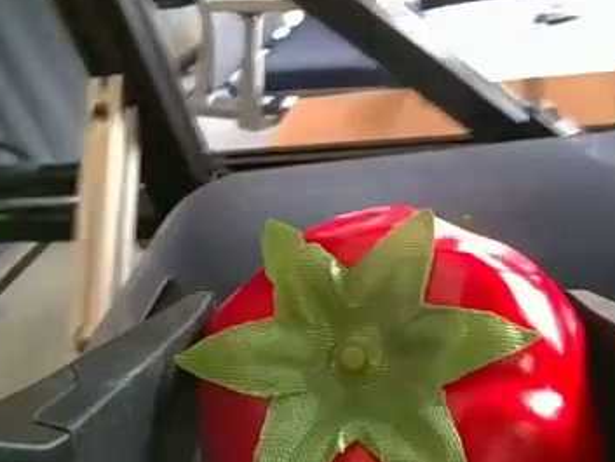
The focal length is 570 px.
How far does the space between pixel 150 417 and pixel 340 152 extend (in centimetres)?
26.7

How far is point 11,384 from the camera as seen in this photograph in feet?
4.691

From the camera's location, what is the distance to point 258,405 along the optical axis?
0.082m

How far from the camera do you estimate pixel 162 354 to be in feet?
0.267

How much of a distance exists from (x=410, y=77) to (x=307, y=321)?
190mm

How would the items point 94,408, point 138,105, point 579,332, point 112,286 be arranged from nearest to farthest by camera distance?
point 94,408, point 579,332, point 112,286, point 138,105

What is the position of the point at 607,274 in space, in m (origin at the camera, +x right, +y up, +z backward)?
(0.095, -0.014, -0.173)

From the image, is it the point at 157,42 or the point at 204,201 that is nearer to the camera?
the point at 204,201

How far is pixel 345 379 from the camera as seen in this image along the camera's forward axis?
81 millimetres

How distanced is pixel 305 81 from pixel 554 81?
0.922 meters

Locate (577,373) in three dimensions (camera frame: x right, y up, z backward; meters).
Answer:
(0.040, -0.021, -0.081)

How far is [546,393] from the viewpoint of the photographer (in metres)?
0.077

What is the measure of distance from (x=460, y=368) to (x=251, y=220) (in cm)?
13.6

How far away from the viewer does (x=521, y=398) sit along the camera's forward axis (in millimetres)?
76

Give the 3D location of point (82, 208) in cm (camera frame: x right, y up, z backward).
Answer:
(-10.6, 1.1, -27.6)

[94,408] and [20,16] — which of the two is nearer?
[94,408]

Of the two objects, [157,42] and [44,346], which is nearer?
[157,42]

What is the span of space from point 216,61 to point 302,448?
1366mm

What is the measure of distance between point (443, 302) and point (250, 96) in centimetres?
125.8

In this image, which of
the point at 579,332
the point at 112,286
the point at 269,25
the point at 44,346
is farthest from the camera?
the point at 44,346

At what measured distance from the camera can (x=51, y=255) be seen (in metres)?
1.894

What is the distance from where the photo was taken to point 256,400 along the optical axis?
0.271 ft

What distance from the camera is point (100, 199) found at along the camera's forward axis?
0.896ft
